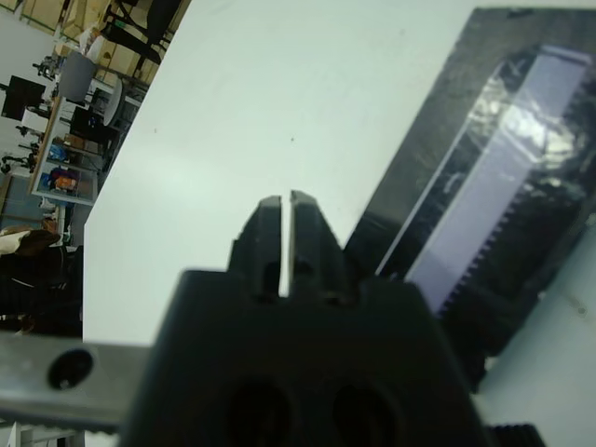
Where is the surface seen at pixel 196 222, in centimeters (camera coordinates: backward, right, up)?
(-23.3, -7.2, 0.2)

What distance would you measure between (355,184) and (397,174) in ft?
0.134

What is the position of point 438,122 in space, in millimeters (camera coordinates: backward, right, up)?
(-85, 49, 32)

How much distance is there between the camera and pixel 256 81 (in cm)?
20.9

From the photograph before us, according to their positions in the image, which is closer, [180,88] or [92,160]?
[180,88]

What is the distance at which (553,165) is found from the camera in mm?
65

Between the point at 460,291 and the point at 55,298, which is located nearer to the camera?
the point at 460,291

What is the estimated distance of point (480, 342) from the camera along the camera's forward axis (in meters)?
0.069

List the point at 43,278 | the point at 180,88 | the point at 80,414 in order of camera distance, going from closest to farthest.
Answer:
the point at 80,414 < the point at 180,88 < the point at 43,278

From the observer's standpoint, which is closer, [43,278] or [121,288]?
[121,288]

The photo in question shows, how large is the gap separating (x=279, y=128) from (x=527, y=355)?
16.0 cm

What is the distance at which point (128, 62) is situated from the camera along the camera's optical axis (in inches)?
76.72

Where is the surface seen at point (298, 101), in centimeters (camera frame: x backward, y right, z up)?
(-17.2, 1.1, 7.7)

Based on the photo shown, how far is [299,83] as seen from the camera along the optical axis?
17.4cm

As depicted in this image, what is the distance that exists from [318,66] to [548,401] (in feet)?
0.590

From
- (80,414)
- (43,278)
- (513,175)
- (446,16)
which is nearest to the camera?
(80,414)

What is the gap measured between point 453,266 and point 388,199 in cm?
2.8

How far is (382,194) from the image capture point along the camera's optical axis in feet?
0.307

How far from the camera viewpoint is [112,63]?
1.921 metres

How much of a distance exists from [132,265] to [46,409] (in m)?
0.302

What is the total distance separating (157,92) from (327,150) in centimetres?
32.2

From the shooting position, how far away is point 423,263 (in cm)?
8.1

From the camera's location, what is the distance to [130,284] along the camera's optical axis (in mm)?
307
